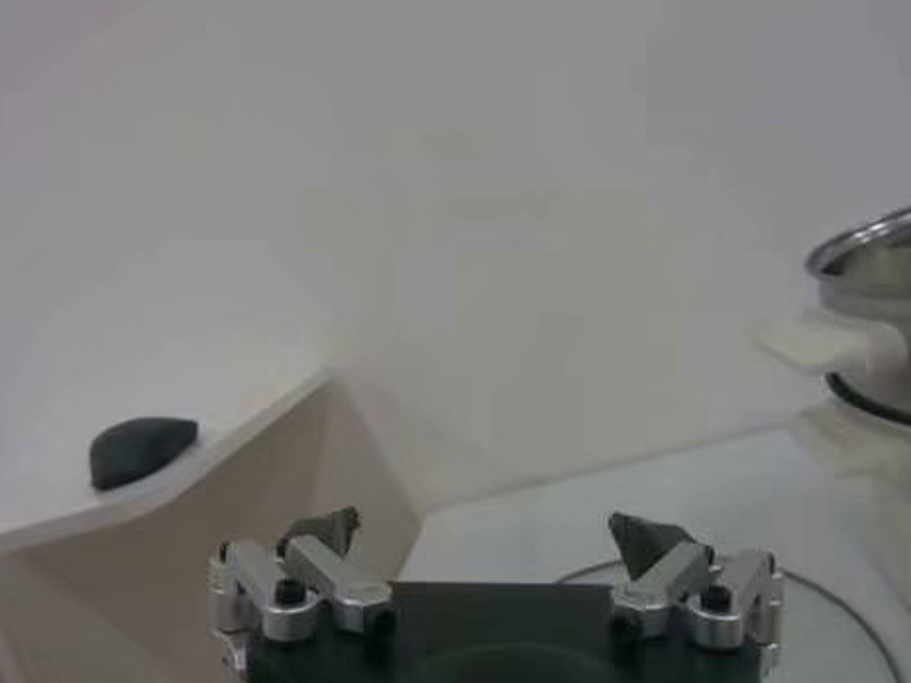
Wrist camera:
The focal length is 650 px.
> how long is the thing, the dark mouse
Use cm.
Best guess, 9.0 cm.
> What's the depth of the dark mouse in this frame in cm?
Around 52.2 cm.
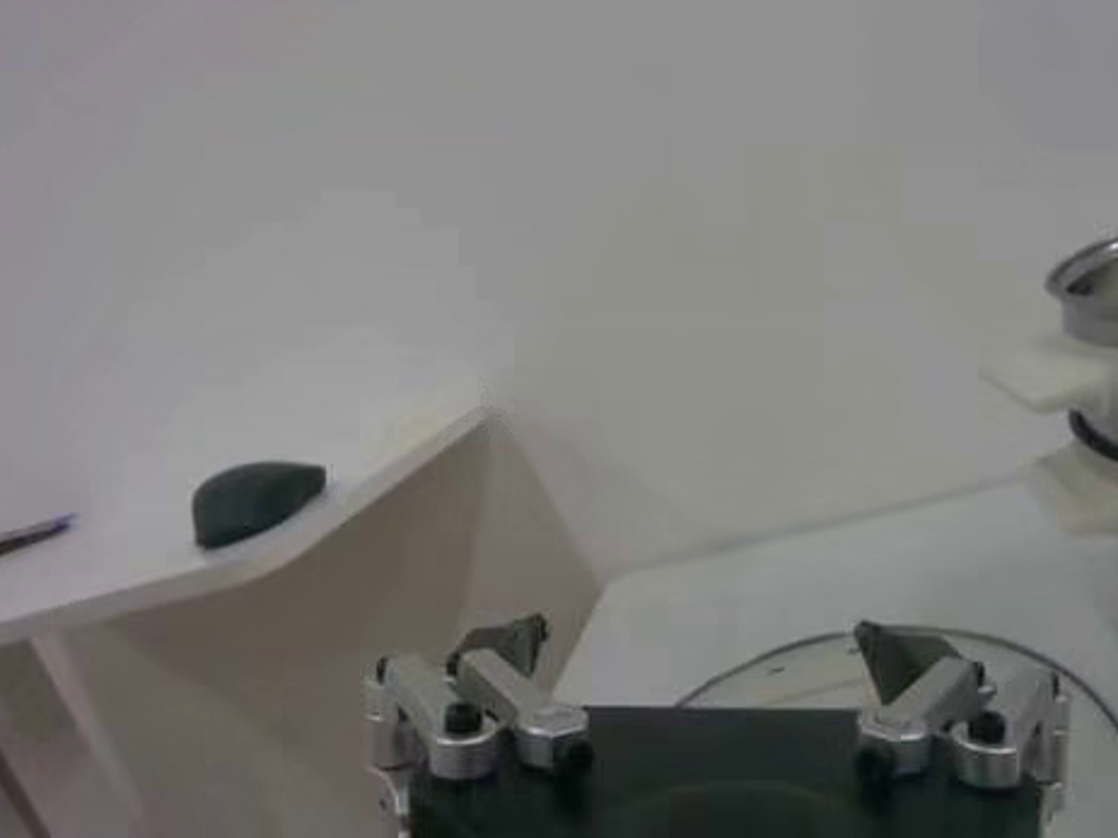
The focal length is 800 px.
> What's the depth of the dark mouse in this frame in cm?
Around 53.0 cm.
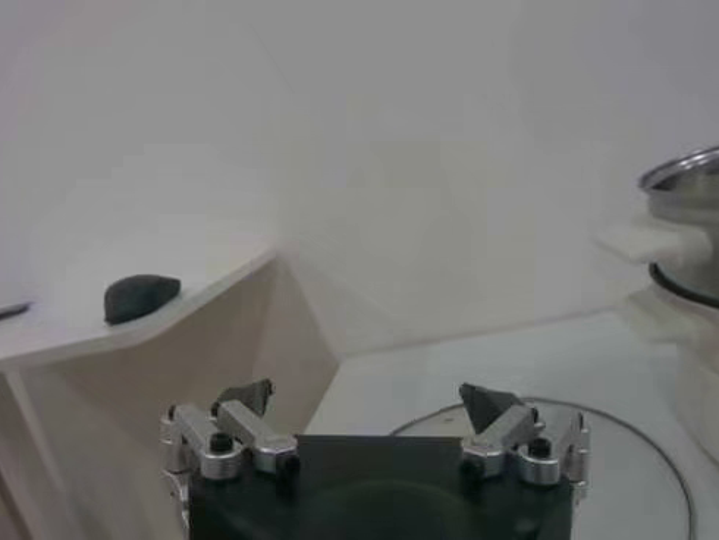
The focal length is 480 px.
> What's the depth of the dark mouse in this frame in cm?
Around 54.2 cm.
